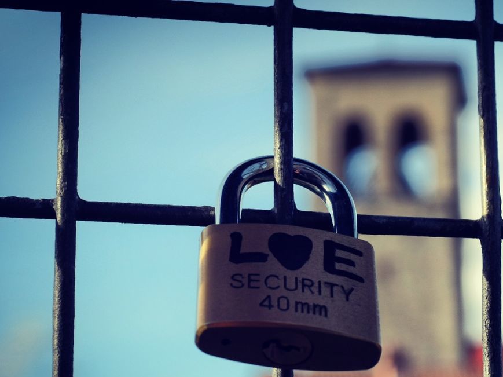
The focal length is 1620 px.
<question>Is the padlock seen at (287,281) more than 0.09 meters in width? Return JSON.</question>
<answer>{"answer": false}</answer>
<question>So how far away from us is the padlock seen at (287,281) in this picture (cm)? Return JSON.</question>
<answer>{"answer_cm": 36.2}</answer>
